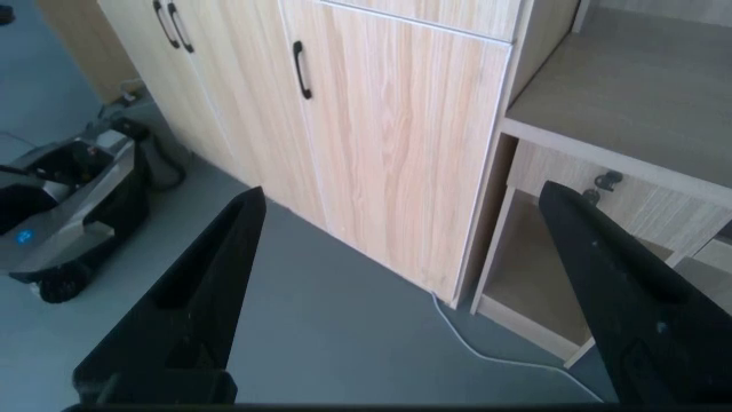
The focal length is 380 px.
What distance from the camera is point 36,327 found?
1094 millimetres

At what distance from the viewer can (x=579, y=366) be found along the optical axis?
0.940 metres

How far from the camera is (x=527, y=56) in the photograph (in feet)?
1.727

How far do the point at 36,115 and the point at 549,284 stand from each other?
2062mm

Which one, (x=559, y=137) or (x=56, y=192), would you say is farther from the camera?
(x=56, y=192)

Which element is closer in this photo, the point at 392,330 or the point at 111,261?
the point at 392,330

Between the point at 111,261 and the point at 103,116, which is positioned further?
the point at 103,116

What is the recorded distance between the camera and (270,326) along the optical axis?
3.410 feet

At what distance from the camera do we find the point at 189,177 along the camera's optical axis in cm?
140.5

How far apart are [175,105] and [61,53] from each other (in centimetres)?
123.2

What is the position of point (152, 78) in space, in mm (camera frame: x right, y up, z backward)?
(-641, 404, -1108)

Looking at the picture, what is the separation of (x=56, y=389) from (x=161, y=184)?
69.3cm

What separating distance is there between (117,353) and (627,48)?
2.672 ft

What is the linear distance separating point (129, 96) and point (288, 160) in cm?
109.0

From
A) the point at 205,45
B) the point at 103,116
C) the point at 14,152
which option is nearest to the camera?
the point at 205,45

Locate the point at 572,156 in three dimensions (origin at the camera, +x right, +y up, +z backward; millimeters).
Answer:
(296, 82, -535)

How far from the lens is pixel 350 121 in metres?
0.741

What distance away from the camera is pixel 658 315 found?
78mm

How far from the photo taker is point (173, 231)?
1257 millimetres

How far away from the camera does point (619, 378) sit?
9.0 cm

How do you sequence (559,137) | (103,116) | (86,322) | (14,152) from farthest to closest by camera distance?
(103,116)
(14,152)
(86,322)
(559,137)

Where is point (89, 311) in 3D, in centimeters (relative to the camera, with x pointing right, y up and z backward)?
(-82.6, -29.4, -110.4)

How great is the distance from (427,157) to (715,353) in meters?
0.633
